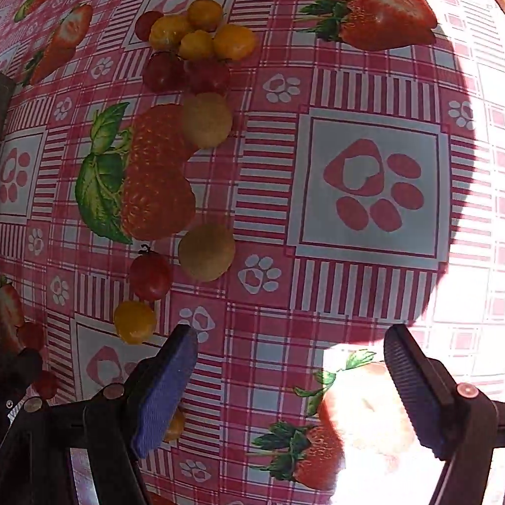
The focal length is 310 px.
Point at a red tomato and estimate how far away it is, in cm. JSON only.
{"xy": [150, 276], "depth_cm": 12.9}
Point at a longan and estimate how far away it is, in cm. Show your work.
Position in the image: (206, 252)
Edge pixels: (185, 272), (230, 227)
Size in the image = √((230 - 185)² + (272 - 227)²) = 64 px
Real size ≈ 2.7 cm
Depth = focal length × real size / size in the image = 310 × 2.7 / 64 = 13.1 cm
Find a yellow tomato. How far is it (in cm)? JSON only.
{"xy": [134, 322], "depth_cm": 12.9}
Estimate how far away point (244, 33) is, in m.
0.128
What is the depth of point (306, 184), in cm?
13.9
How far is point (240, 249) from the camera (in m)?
0.141
